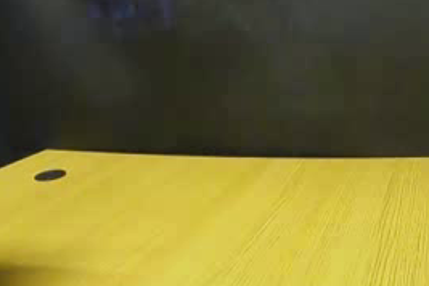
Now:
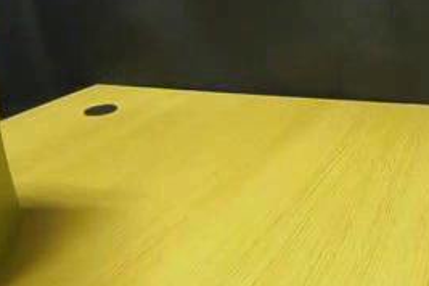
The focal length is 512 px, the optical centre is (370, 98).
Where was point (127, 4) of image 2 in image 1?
[70, 68]
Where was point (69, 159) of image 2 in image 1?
[22, 222]
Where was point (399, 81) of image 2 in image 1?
[333, 135]
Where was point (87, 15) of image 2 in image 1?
[33, 80]
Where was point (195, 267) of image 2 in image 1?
out of view
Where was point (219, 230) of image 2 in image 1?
out of view
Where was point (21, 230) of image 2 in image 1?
out of view
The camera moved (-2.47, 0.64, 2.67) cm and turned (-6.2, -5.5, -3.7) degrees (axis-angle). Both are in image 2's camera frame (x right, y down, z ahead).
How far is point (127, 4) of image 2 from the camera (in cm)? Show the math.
Match in image 1: (70, 68)
Lens distortion: too large to triangulate
Depth ≈ 83.4 cm
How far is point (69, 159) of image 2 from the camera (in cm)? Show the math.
Match in image 1: (22, 222)
Lens distortion: too large to triangulate
Depth ≈ 52.2 cm
